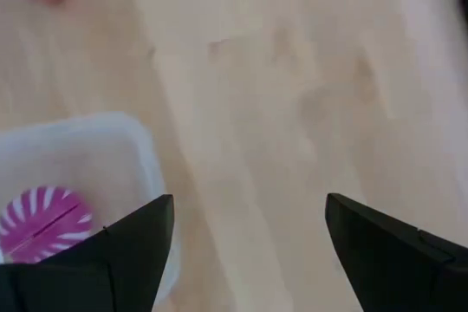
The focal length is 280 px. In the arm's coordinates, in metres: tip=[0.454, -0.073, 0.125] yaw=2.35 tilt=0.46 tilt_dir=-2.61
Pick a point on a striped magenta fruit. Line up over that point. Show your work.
Striped magenta fruit: pixel (44, 221)
Spot straight below the gripper: (216, 192)
Error right in the image ≈ -0.116 m
Error up in the image ≈ -0.016 m
Image right, in the arm's axes = (cos(yaw), sin(yaw)) = (cos(2.35), sin(2.35)) = (-0.703, 0.711)
Image up, in the arm's axes = (-sin(yaw), cos(yaw)) = (-0.711, -0.703)
Move = error right × image right + error up × image up = -0.116 × (-0.703, 0.711) + (-0.016) × (-0.711, -0.703) = (0.093, -0.071) m
New position = tip + move = (0.454, -0.073) + (0.093, -0.071) = (0.547, -0.144) m
Length of the move = √(0.093² + (-0.071)²) = 0.117 m
Lined up already (within 0.02 m)? 0.117 ≥ 0.02, so no
